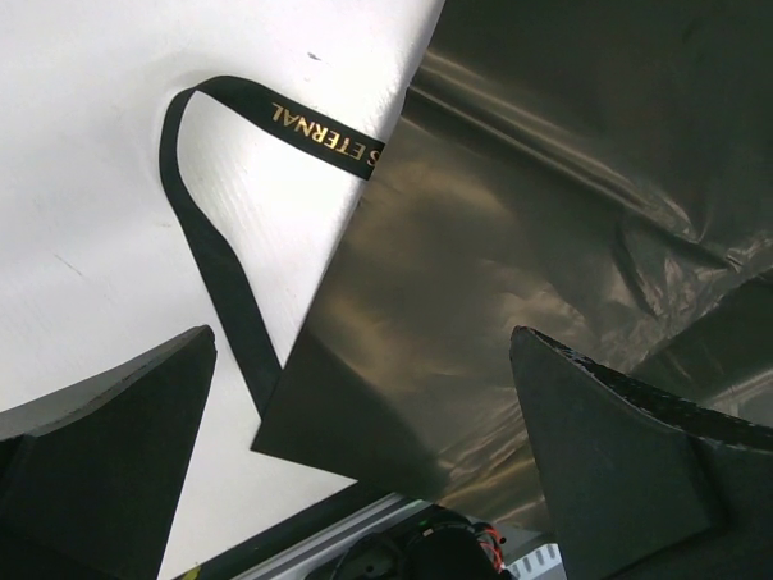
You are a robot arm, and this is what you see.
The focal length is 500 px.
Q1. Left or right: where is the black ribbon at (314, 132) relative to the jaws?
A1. Left

